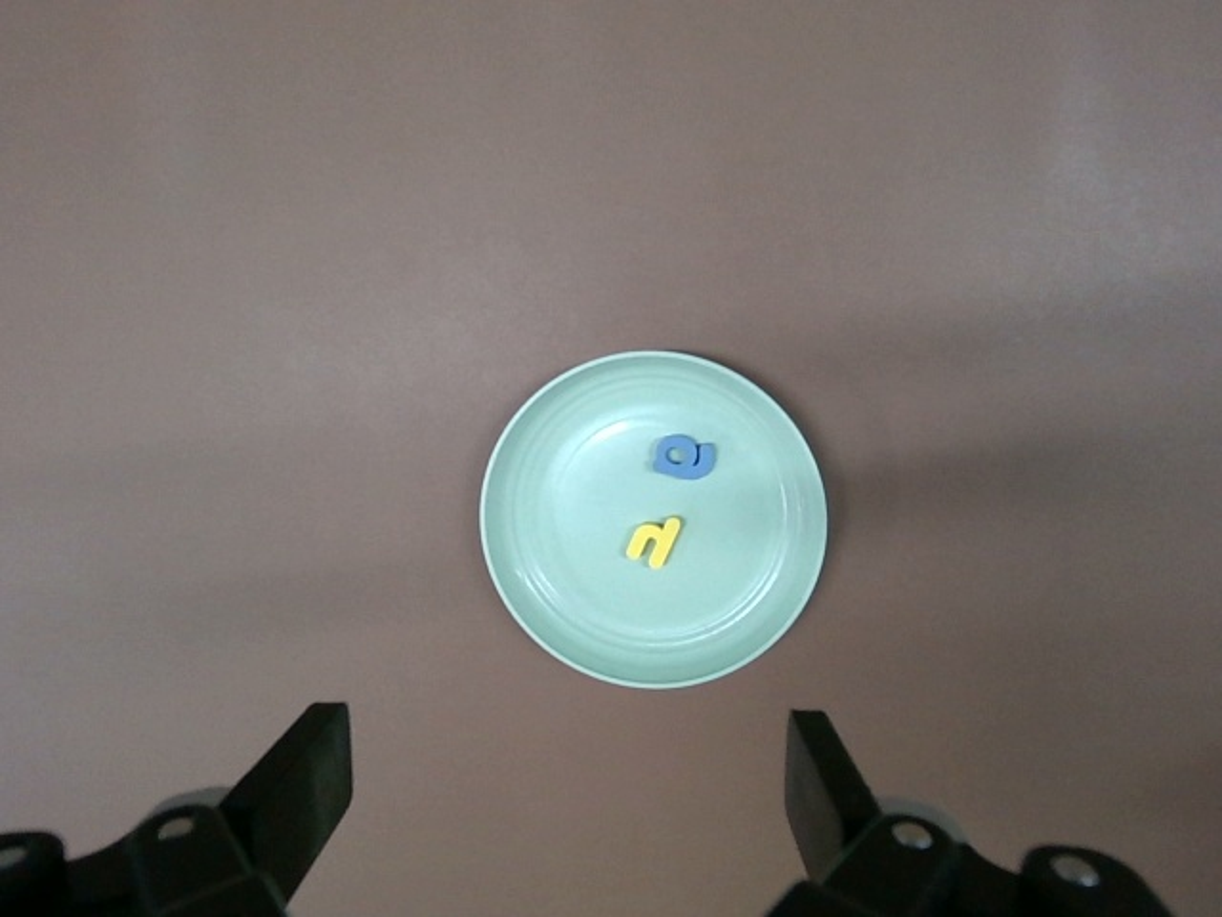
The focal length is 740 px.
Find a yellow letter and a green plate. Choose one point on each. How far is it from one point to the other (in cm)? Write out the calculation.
Yellow letter: at (646, 533), depth ~ 44.4 cm
Green plate: at (575, 486), depth ~ 44.8 cm
Difference across the image ~ 5.1 cm
Depth difference = 44.8 - 44.4 = 0.4 cm
Distance = sqrt(difference across the image**2 + depth difference**2) = sqrt(5.1**2 + 0.4**2) = 5.1 cm
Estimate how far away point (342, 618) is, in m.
0.48
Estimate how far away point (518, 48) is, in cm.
41.6
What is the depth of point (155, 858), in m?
0.10
